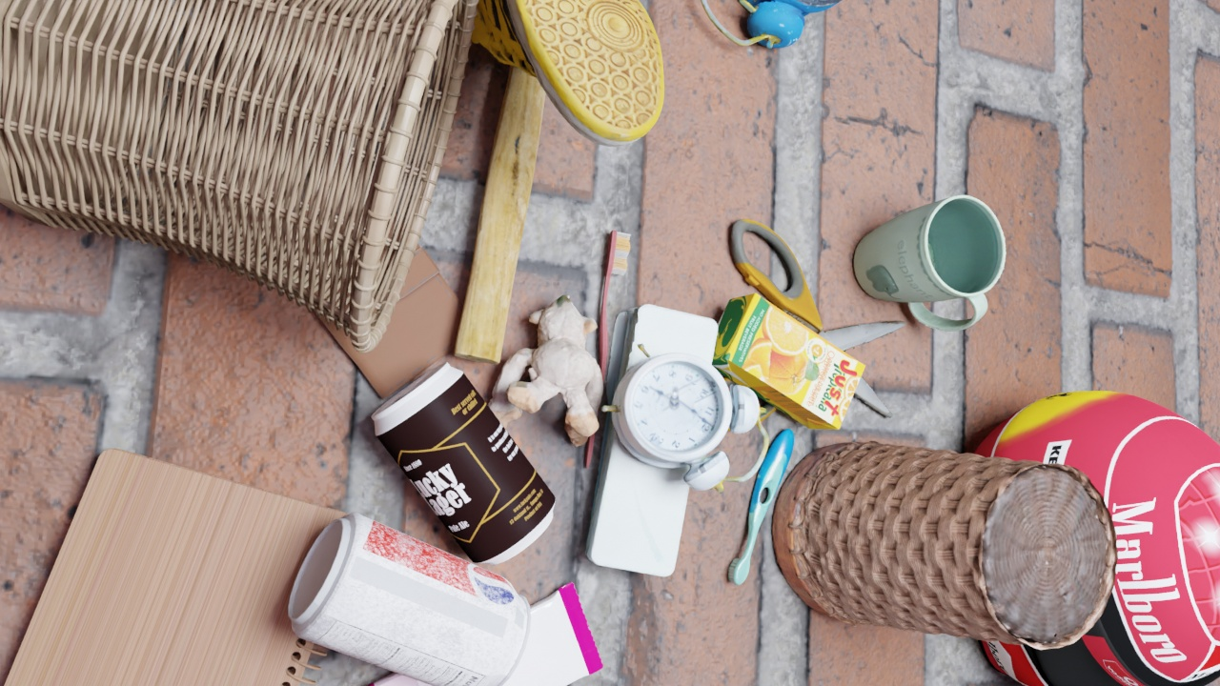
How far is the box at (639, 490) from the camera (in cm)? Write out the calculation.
Edge pixels: (668, 308), (625, 570)
Actual size ≈ 20.1 cm
Size in pixels = √((668 − 625)² + (570 − 308)²) = 266 px
Focal length ≈ 870 px
Depth = focal length × actual size ÷ size in pixels = 870 × 20.1 ÷ 266 = 65.7 cm
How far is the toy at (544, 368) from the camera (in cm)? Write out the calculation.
Edge pixels: (570, 298), (570, 440)
Actual size ≈ 10.3 cm
Size in pixels = 440 − 298 = 142 px
Depth = focal length × actual size ÷ size in pixels = 870 × 10.3 ÷ 142 = 63.1 cm
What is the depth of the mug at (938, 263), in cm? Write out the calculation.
Edge pixels: (851, 263), (1005, 263)
Actual size ≈ 13.0 cm
Size in pixels = 1005 − 851 = 154 px
Depth = focal length × actual size ÷ size in pixels = 870 × 13.0 ÷ 154 = 73.4 cm
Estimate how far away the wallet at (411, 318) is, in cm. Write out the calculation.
Edge pixels: (349, 359), (451, 289)
Actual size ≈ 8.7 cm
Size in pixels = √((451 − 349)² + (359 − 289)²) = 124 px
Depth = focal length × actual size ÷ size in pixels = 870 × 8.7 ÷ 124 = 61.0 cm
